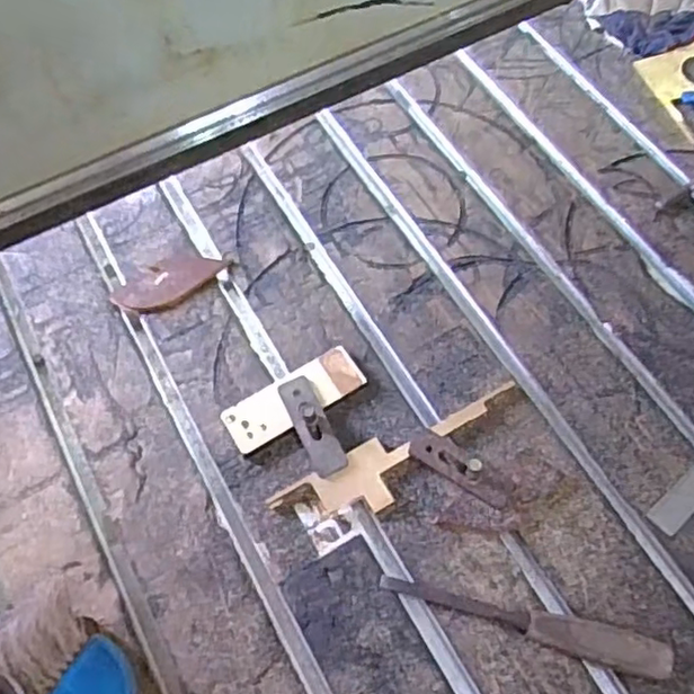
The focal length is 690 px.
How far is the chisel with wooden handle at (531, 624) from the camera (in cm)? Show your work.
Endpoints: (381, 586), (674, 660)
True size ≈ 24.3 cm
Size in the image = sqrt((674 - 381)^2 + (660 - 586)^2) = 302 px
Depth = focal length * true size / size in the image = 690 * 24.3 / 302 = 55.5 cm
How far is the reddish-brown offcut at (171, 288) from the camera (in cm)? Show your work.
Endpoints: (110, 298), (231, 263)
True size ≈ 13.1 cm
Size in the image = sqrt((231 - 110)^2 + (298 - 263)^2) = 126 px
Depth = focal length * true size / size in the image = 690 * 13.1 / 126 = 71.7 cm
